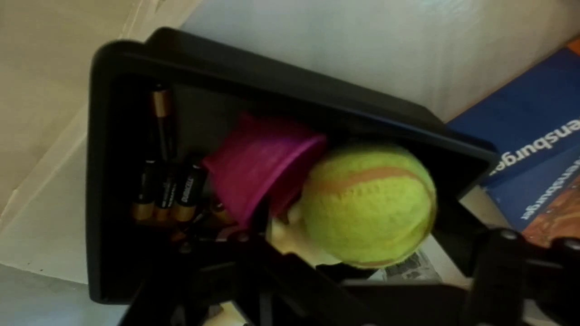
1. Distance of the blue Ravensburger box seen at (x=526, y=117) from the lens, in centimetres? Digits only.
17.1
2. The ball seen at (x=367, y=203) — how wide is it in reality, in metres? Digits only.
0.061
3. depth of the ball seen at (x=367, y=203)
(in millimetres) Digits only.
138
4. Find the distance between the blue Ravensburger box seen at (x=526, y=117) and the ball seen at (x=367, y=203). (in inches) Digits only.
4.1
